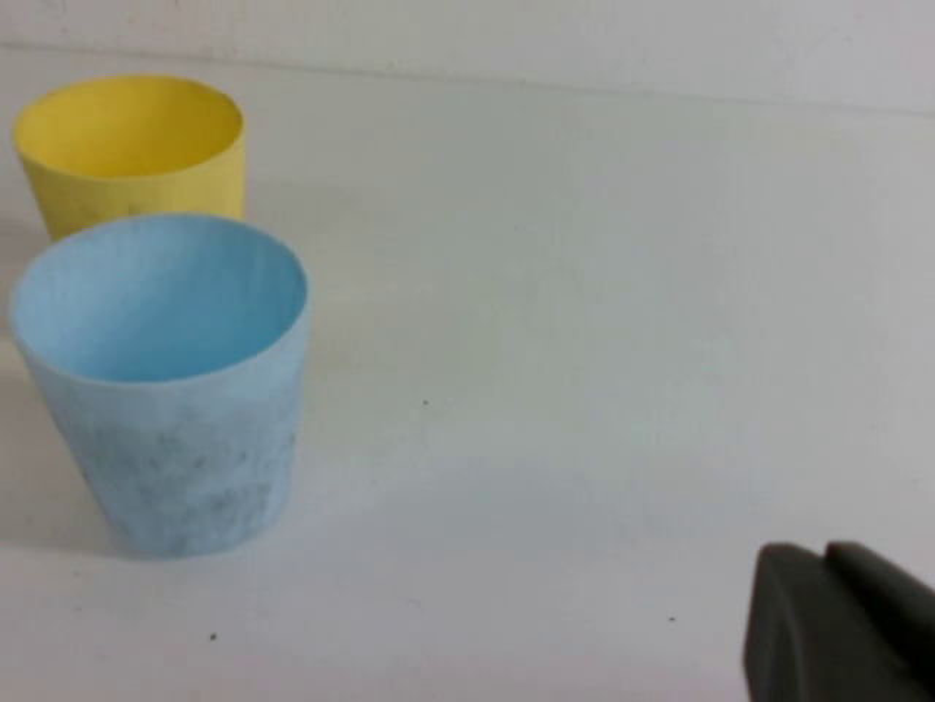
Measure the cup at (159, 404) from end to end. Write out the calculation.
Physical size ≈ 10.3 cm
Edge pixels: (159, 215), (159, 555)
Size in pixels = 555 − 215 = 340 px
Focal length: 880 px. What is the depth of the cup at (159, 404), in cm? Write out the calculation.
Depth = focal length × physical size / size in pixels = 880 × 10.3 / 340 = 26.7 cm
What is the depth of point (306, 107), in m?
0.506
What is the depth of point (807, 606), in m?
0.097
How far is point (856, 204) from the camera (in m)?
0.478
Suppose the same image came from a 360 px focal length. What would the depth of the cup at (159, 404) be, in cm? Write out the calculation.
Depth = focal length × physical size / size in pixels = 360 × 10.3 / 340 = 10.9 cm
